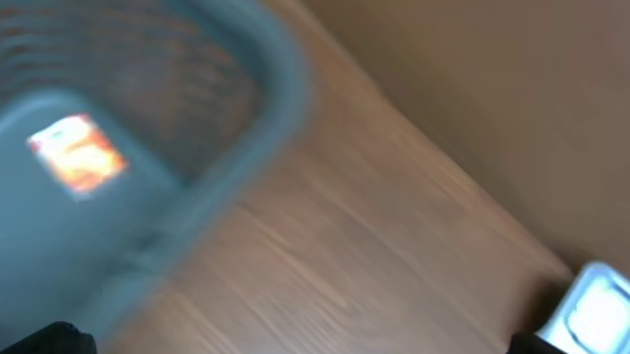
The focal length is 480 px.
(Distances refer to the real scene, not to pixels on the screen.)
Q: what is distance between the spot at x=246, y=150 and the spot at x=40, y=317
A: ~0.296 metres
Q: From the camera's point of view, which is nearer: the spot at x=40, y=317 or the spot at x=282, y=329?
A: the spot at x=40, y=317
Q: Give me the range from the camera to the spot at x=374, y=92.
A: ~0.680 metres
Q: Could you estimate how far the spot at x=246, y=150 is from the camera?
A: ~0.261 metres
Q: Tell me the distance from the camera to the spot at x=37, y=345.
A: ~0.078 metres
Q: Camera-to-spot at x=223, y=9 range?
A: ~0.299 metres
